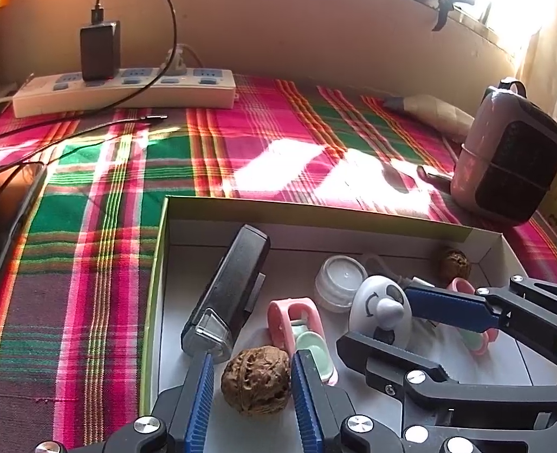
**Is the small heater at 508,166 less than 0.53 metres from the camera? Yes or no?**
yes

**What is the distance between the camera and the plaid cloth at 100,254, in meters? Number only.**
0.17

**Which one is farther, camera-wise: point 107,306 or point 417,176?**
point 417,176

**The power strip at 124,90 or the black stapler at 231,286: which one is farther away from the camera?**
power strip

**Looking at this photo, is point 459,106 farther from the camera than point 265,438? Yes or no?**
yes

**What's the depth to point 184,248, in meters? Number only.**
0.18

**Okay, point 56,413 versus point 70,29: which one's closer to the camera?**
point 56,413

